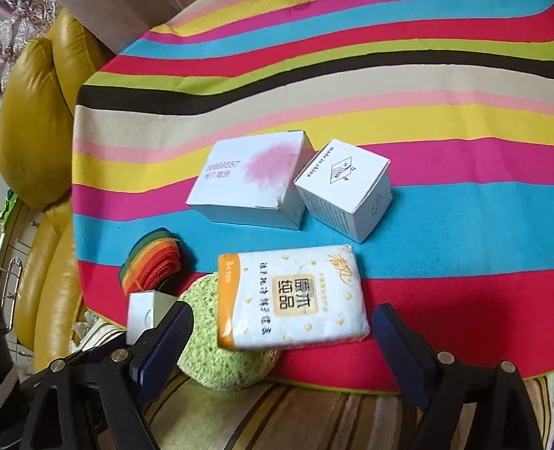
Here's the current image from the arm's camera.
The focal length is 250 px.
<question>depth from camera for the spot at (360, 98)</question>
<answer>21.0 centimeters</answer>
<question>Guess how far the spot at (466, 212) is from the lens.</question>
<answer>12.5 centimeters</answer>
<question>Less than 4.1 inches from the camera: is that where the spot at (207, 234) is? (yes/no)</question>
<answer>no</answer>
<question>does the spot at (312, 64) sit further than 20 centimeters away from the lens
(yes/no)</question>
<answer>yes</answer>
